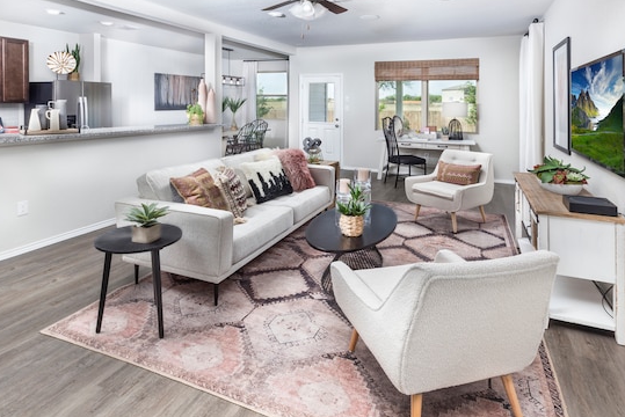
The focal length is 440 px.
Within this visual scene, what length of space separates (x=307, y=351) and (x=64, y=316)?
1.48 metres

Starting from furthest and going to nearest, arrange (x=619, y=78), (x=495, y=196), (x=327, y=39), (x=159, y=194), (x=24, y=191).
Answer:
(x=327, y=39) → (x=495, y=196) → (x=24, y=191) → (x=159, y=194) → (x=619, y=78)

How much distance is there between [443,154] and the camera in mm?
5265

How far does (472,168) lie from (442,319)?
3689 mm

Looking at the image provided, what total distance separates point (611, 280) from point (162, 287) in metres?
2.69

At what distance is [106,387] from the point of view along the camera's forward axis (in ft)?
6.37

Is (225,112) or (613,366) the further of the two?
(225,112)

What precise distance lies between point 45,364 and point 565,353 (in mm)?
2570

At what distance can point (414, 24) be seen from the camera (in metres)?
6.27

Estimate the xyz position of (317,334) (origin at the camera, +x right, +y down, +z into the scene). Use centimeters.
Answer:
(2, 69, 245)

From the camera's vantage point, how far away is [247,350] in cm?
226

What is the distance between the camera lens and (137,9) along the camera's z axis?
15.2ft

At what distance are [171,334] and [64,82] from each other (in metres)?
5.61

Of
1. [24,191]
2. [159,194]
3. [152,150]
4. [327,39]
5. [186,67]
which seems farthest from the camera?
[186,67]

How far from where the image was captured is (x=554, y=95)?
454cm

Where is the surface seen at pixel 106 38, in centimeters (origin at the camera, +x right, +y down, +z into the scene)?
(-348, -286, 736)

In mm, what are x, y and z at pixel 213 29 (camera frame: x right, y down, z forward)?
(-1303, -2365, 5812)

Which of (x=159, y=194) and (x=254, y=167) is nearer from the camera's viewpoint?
(x=159, y=194)

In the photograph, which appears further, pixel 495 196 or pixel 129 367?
pixel 495 196

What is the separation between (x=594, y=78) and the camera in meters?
2.94

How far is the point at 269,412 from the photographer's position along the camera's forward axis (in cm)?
180

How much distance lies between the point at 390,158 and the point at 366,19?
7.42 feet

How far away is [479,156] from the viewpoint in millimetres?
4957
